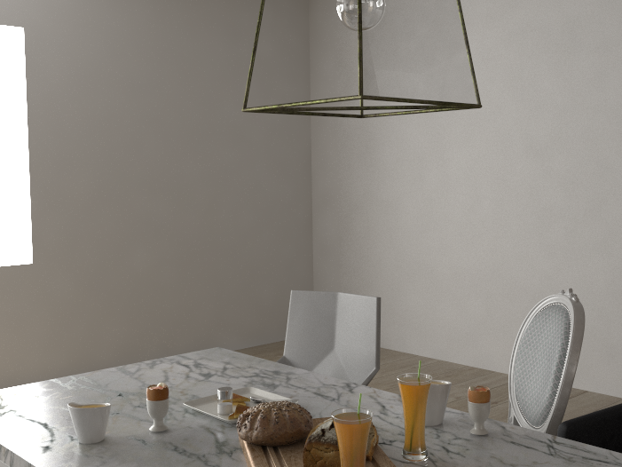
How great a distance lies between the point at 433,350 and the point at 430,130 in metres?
1.35

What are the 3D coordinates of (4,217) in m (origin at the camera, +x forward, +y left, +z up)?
(4.62, 1.76, 0.10)

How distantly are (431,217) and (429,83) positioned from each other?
3525mm

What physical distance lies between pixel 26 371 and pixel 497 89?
3010 millimetres

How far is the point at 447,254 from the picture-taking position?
471cm

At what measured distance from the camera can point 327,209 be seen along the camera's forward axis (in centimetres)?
549

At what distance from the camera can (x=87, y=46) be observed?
176 inches

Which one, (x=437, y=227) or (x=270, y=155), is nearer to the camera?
(x=437, y=227)

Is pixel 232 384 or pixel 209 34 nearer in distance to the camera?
pixel 232 384

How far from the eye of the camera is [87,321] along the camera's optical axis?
4.54 meters

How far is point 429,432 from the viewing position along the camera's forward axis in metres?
1.73

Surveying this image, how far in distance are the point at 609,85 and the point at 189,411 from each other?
9.44 feet

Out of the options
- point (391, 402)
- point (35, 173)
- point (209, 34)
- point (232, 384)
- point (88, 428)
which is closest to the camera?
point (88, 428)

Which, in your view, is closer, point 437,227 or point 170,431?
point 170,431

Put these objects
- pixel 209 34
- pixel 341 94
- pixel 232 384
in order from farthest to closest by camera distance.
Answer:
pixel 341 94 > pixel 209 34 > pixel 232 384

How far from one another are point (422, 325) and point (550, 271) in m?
1.00

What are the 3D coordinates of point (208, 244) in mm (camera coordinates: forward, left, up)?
(5051, 655, -70)

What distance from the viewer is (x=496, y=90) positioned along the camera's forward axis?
437 cm

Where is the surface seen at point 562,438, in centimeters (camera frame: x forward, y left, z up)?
(167, -54, -44)

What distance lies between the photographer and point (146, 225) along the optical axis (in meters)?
4.76

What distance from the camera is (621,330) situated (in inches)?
153

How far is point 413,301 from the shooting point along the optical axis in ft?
16.2

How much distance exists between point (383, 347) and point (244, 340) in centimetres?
93
